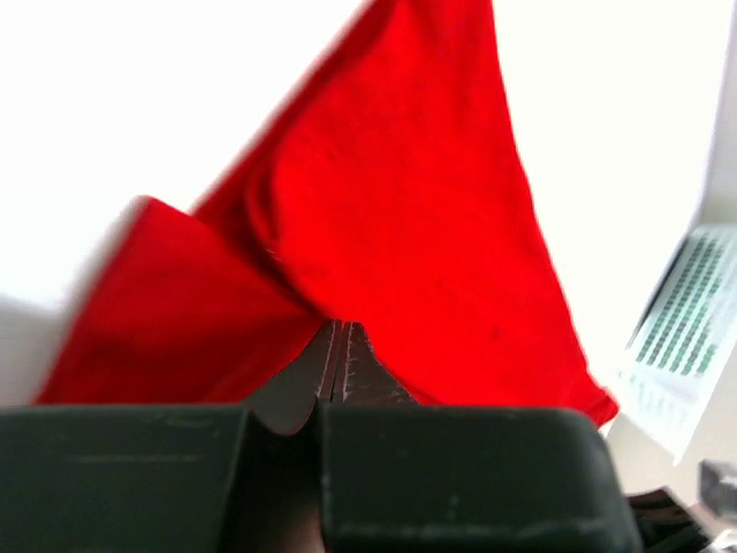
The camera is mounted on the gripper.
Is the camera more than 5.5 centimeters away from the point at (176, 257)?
yes
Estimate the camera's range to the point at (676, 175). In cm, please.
Estimated at 49.2 centimeters.
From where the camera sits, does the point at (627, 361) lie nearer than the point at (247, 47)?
no
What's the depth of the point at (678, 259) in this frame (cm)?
Approximately 67.3 centimeters.
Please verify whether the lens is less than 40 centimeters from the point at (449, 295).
yes
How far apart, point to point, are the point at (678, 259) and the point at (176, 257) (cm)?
Roughly 76.8 centimeters in a straight line.
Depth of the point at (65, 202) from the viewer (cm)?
Roughly 9.6 centimeters from the viewpoint.
